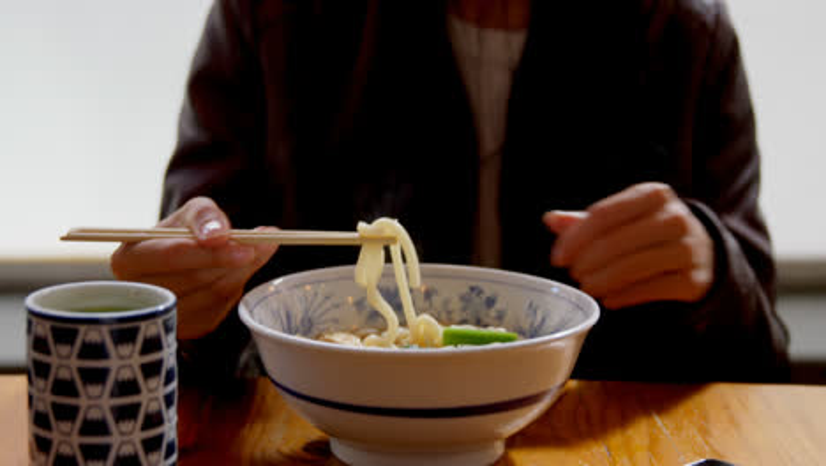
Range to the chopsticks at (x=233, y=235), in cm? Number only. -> 73.3
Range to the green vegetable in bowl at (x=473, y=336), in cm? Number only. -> 72.7
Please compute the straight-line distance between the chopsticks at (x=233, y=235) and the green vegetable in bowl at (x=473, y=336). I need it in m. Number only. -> 0.152
